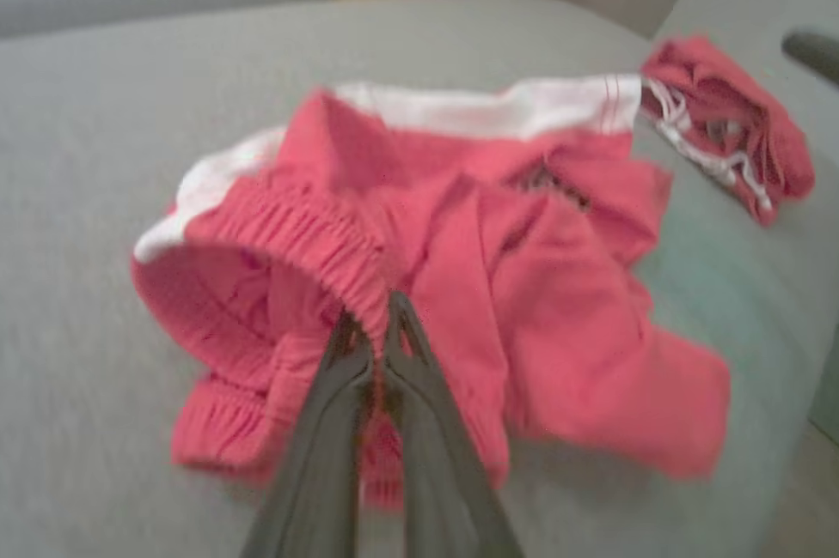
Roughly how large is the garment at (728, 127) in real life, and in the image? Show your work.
Real span ~ 15.6 cm
Opposite edges: (651, 56), (804, 196)
Span in pixels = sqrt((804 - 651)**2 + (196 - 56)**2) = 207 px
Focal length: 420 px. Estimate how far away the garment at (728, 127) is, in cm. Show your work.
Distance from the camera = focal length * real span / span in pixels = 420 * 15.6 / 207 = 31.7 cm
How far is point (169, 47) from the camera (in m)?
0.27
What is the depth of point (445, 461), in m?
0.06
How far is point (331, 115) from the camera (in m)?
0.15
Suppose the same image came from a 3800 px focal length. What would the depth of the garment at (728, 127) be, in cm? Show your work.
Distance from the camera = focal length * real span / span in pixels = 3800 * 15.6 / 207 = 286.4 cm
